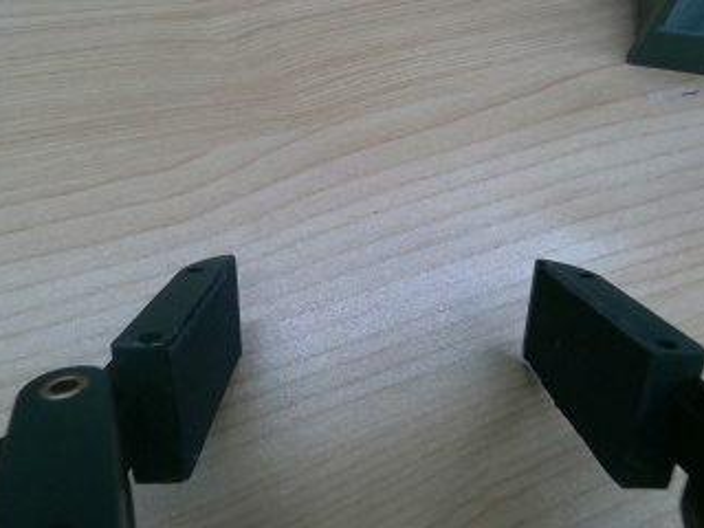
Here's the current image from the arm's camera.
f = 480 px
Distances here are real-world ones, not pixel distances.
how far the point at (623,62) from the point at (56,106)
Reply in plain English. Approximately 187mm.
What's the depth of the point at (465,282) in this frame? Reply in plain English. It's 121mm away.
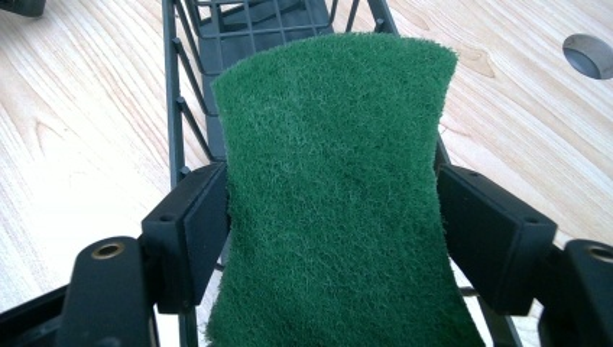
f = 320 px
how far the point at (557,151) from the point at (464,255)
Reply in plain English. Approximately 216mm.
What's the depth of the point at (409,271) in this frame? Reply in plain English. It's 78mm away.
